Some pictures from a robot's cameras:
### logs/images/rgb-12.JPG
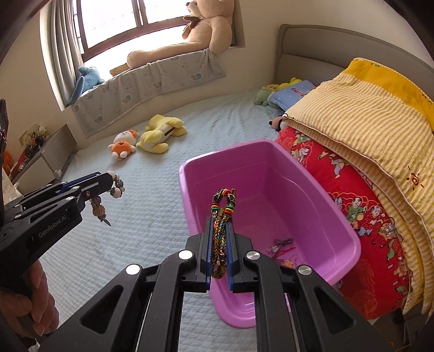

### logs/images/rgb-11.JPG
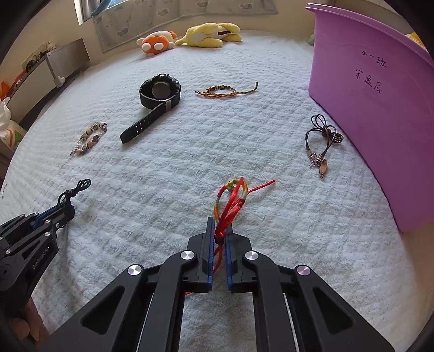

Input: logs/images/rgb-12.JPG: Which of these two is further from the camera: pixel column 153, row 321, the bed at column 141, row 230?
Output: bed at column 141, row 230
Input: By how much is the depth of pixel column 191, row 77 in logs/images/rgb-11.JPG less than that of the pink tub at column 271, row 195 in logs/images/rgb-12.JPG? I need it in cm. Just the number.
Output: 18.5
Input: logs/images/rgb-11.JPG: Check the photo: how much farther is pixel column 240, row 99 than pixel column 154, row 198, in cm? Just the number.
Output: 8.2
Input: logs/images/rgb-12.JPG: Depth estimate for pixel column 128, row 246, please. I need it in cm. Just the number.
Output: 43.2
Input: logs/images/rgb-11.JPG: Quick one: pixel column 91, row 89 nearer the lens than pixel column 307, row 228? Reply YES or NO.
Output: NO.
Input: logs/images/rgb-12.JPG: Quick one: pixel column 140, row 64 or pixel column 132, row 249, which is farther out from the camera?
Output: pixel column 140, row 64
